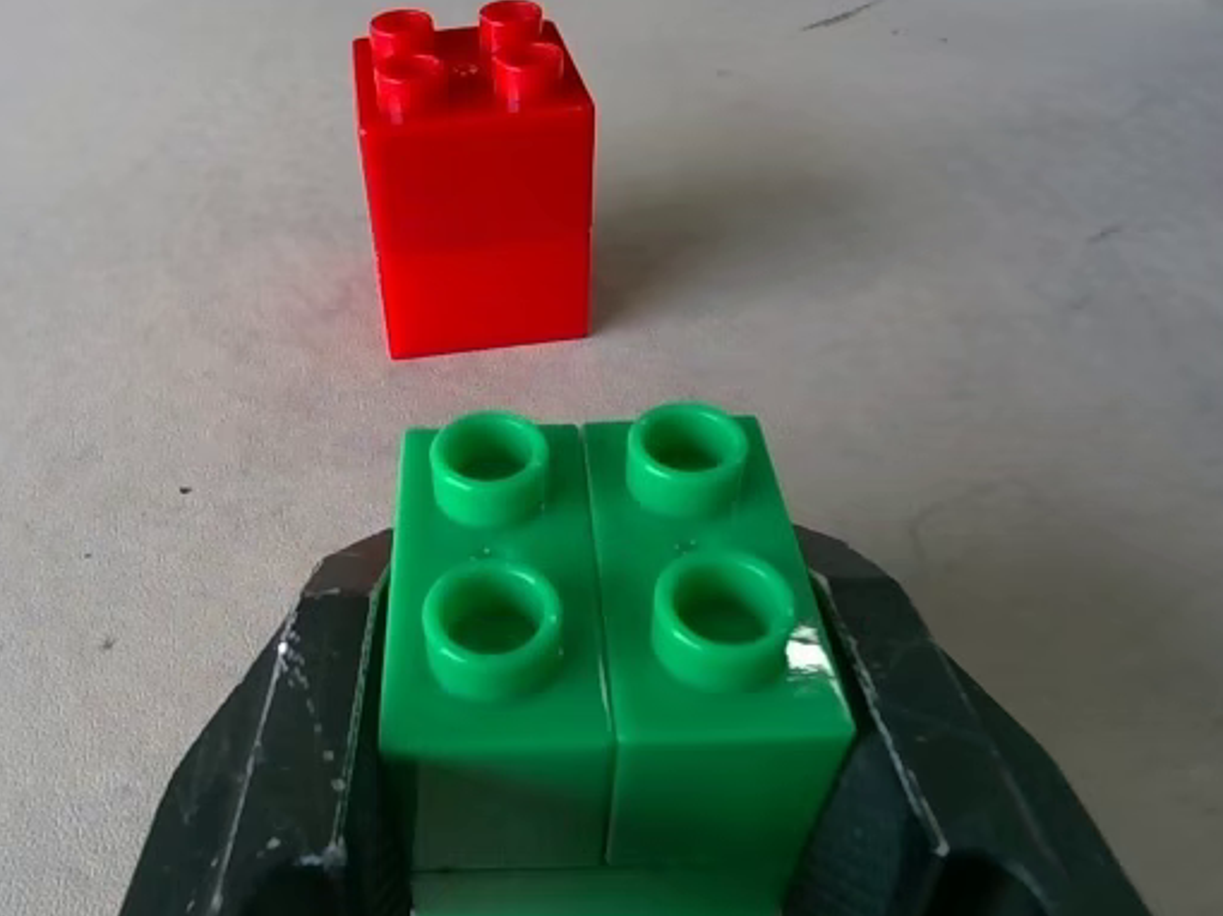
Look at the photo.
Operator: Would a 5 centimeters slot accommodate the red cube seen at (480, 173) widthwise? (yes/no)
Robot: yes
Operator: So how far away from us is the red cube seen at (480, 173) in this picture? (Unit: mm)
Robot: About 147 millimeters from the camera.
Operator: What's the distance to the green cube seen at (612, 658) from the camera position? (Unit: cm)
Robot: Depth: 6.9 centimeters.
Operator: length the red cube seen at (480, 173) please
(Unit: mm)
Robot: It measures roughly 53 millimeters.
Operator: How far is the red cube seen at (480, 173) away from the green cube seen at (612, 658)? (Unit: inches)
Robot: Roughly 4.0 inches.
